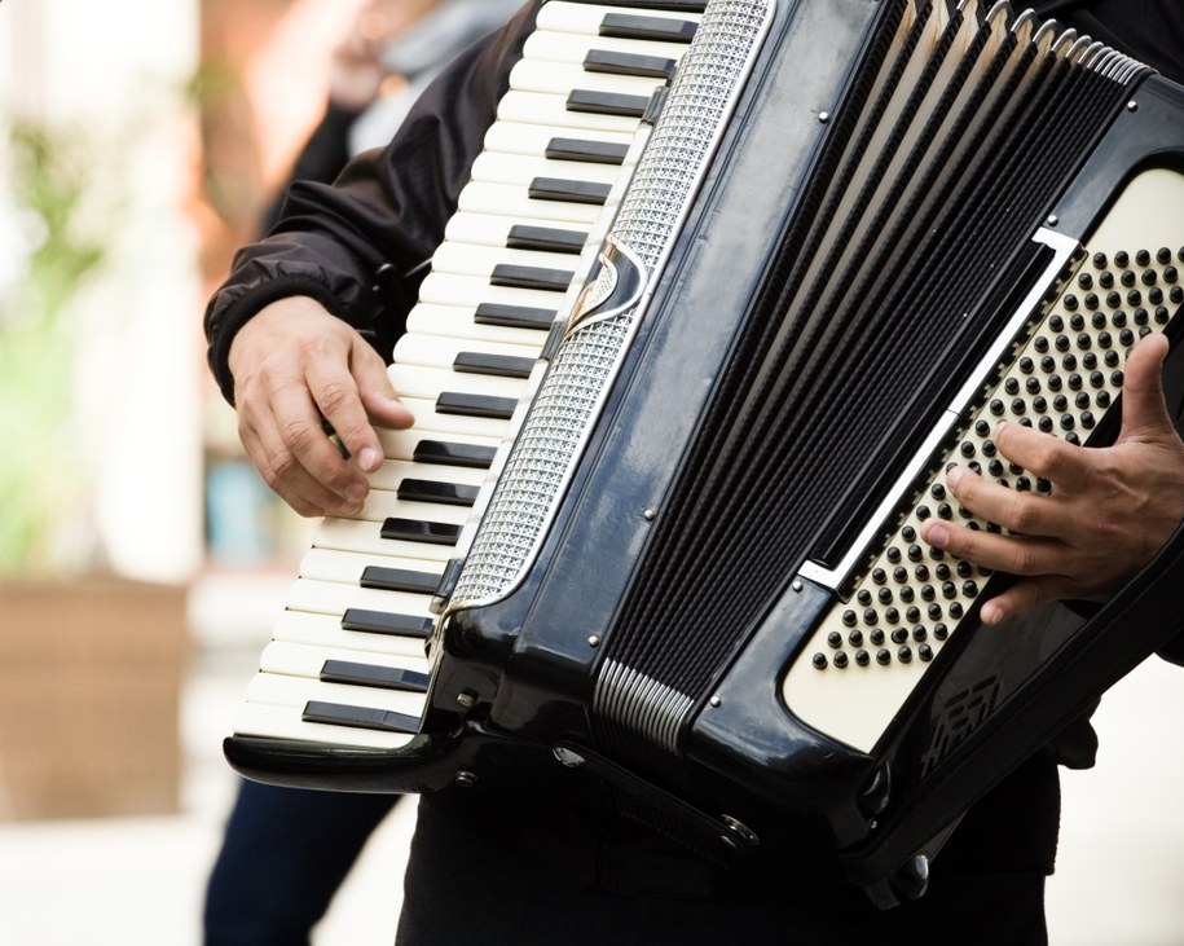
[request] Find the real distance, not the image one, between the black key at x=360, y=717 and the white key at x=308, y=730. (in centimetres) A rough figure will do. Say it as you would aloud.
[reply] four centimetres
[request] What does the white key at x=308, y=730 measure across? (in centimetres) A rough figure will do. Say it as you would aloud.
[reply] two centimetres
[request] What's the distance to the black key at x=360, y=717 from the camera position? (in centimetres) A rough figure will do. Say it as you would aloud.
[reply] one hundred sixty-two centimetres
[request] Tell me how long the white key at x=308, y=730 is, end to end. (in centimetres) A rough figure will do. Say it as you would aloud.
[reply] eleven centimetres
